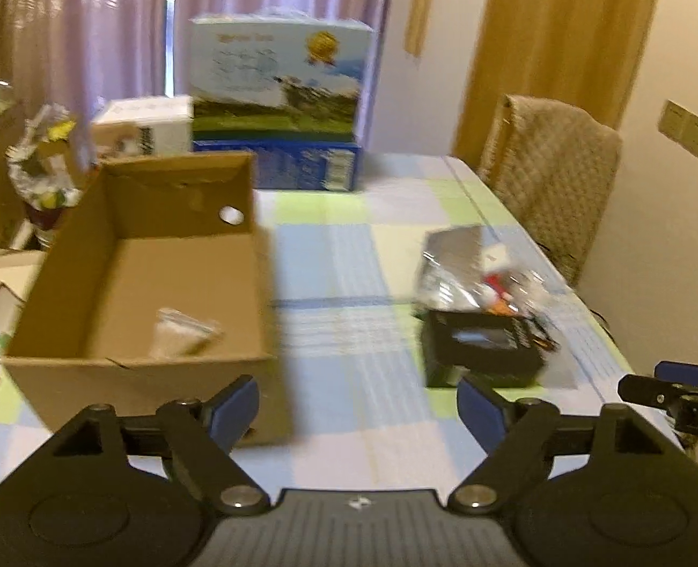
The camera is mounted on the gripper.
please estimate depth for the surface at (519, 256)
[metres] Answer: 0.621 m from the camera.
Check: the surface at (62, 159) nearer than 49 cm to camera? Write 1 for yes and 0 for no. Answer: 0
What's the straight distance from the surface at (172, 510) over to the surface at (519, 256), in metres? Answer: My estimate is 0.652 m.
